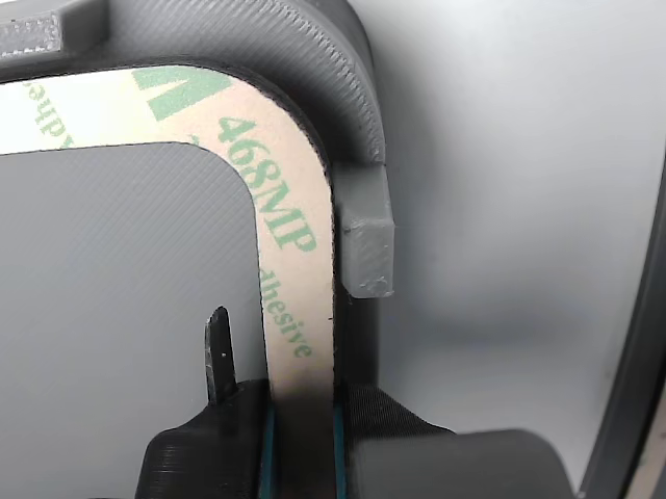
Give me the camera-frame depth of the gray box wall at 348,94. 4.3 inches.
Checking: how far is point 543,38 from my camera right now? 6.0 inches.
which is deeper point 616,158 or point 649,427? Point 649,427.
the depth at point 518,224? 7.0 inches.
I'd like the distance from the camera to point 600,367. 8.0 inches.
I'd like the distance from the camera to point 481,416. 8.3 inches.
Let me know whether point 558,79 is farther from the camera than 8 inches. No.
